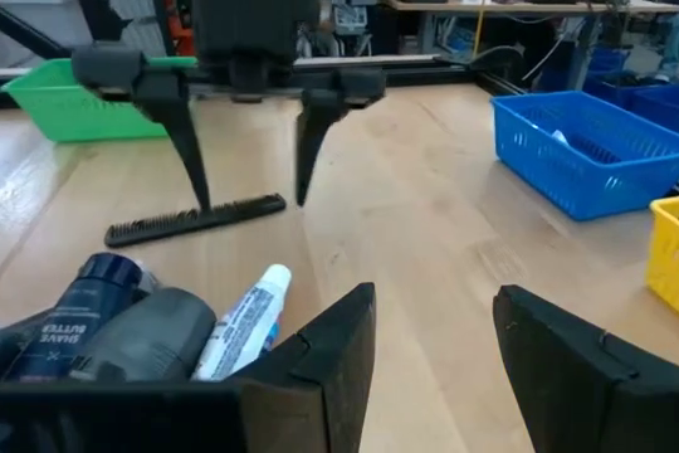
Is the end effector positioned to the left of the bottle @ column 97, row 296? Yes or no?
No.
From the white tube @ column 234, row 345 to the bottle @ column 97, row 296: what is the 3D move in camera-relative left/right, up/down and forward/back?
7.7 centimetres to the left, 2.1 centimetres up, 1.5 centimetres forward.
